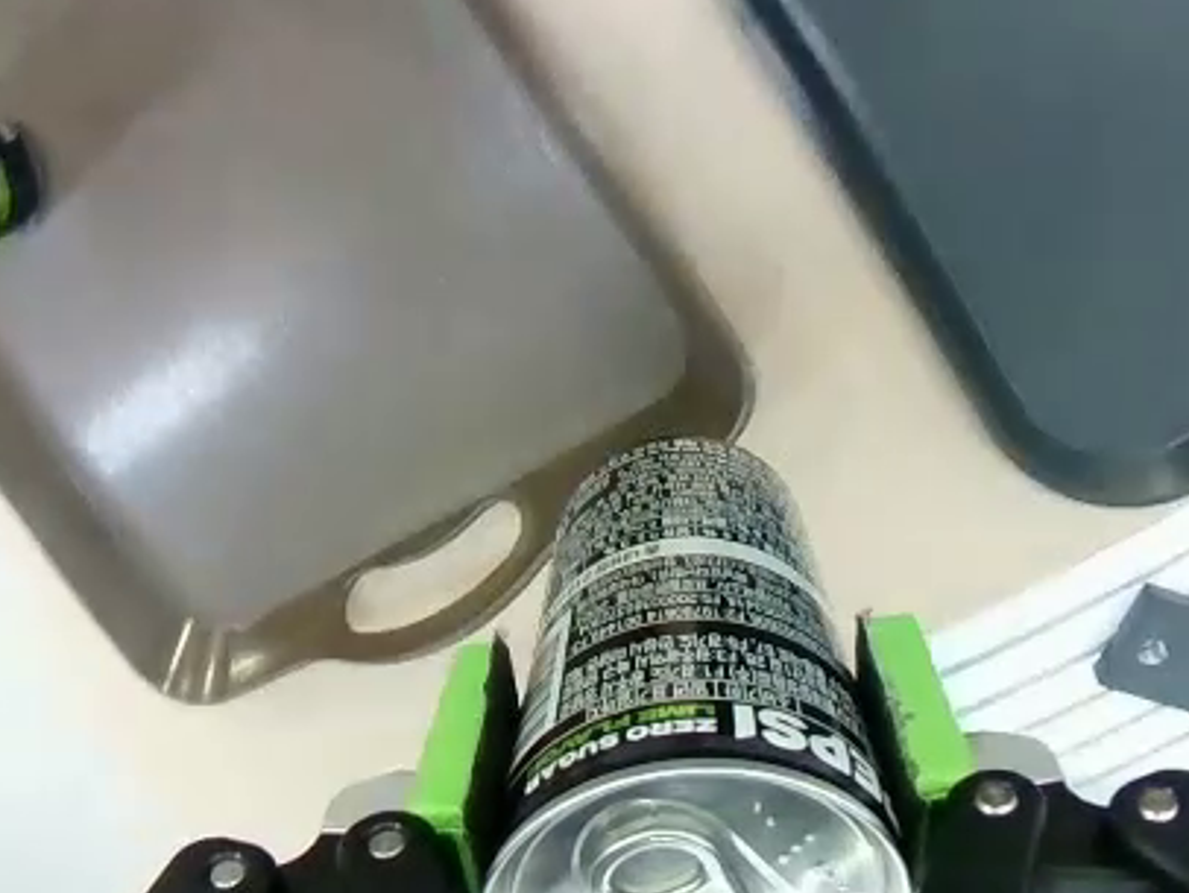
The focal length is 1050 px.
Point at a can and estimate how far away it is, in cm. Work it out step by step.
Position in the image: (675, 648)
Edges: (516, 737), (868, 737)
Size in pixels = 868 − 516 = 352 px
Real size ≈ 4.2 cm
Depth = focal length × real size / size in pixels = 1050 × 4.2 / 352 = 12.5 cm
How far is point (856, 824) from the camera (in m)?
0.10
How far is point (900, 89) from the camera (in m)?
0.29
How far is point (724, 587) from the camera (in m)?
0.13
